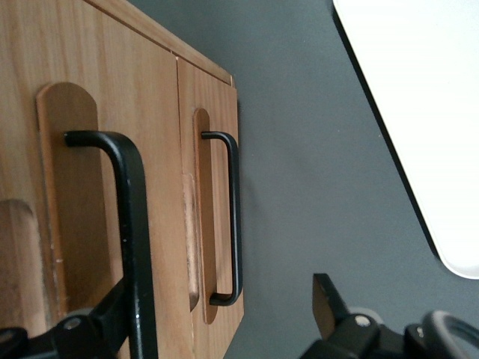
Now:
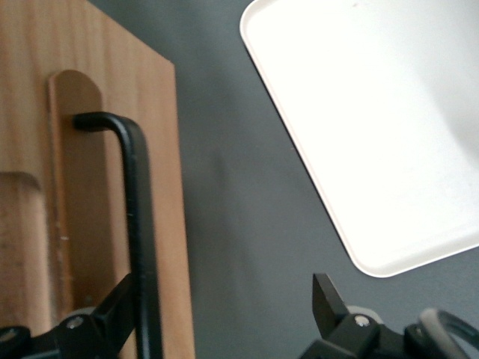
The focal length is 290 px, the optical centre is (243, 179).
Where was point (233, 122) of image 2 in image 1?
[313, 103]
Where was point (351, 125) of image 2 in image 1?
[453, 111]
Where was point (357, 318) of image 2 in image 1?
on the gripper
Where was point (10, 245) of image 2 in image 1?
moved
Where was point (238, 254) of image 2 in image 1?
[309, 245]
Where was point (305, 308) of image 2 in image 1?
[380, 303]
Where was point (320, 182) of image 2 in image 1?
[410, 173]
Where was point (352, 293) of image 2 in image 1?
[435, 292]
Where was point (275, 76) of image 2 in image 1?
[367, 52]
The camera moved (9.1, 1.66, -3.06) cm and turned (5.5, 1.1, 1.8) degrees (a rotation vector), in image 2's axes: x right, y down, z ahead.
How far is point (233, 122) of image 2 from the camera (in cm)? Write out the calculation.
In image 1: (313, 103)
Lens distortion: small
Corrected for the turn = (313, 103) rotated by (-5.5, -1.1, -1.8) degrees = (304, 130)
Disparity in x = 304 - 233 = 71 px
Pixels from centre = 304 - 243 = 61 px
Depth = (focal length * move right - pixels from centre * move ahead) / disparity = (290 * 9.1 - 61 * (-3.06)) / 71 = (2639 - (-186.66)) / 71 = 2825.66 / 71 = 39.8 cm
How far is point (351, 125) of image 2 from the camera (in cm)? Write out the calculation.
In image 1: (453, 111)
Lens distortion: small
Corrected for the turn = (453, 111) rotated by (-5.5, -1.1, -1.8) degrees = (439, 134)
Disparity in x = 439 - 351 = 88 px
Pixels from centre = 439 - 243 = 196 px
Depth = (focal length * move right - pixels from centre * move ahead) / disparity = (290 * 9.1 - 196 * (-3.06)) / 88 = (2639 - (-599.76)) / 88 = 3238.76 / 88 = 36.8 cm
